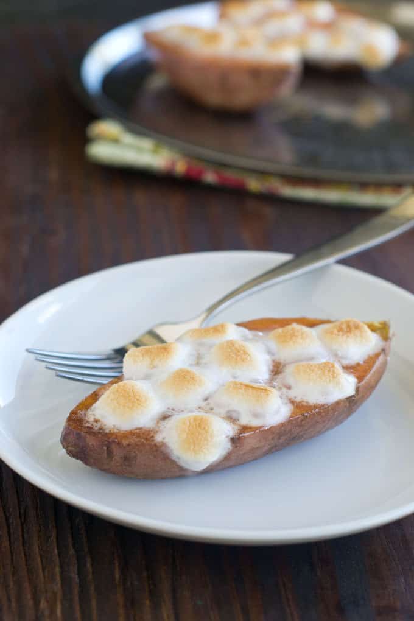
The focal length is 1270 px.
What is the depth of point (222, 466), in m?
0.487
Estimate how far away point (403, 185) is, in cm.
79.6
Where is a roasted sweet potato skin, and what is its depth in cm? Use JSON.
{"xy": [245, 446], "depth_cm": 48.3}
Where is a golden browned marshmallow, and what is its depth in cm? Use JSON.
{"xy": [249, 403], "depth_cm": 48.9}
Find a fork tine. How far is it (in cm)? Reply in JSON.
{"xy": [75, 354], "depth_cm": 55.5}
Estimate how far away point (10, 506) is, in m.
0.509
